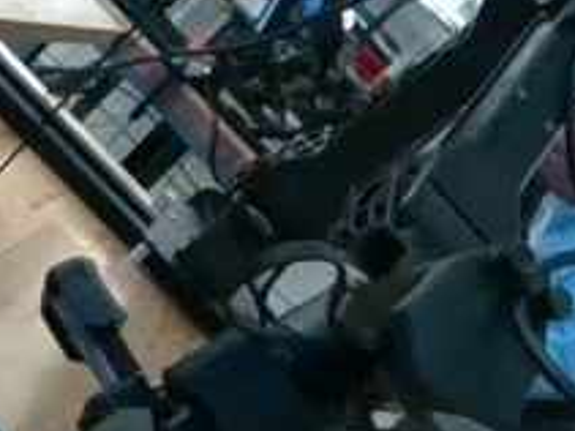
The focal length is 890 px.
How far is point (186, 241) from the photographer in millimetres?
728

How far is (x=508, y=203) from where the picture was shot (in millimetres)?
404

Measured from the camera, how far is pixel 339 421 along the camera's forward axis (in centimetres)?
35.2

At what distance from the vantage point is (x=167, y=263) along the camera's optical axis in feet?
2.303

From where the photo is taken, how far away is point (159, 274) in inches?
27.65

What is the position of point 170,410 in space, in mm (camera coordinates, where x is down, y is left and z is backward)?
(78, 47, -346)

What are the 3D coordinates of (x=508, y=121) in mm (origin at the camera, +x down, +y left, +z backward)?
(-42, -99, -416)

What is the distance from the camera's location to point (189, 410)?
1.139ft

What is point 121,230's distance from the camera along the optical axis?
2.320 ft

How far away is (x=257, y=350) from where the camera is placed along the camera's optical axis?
0.363 m

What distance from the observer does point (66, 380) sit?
45.3cm
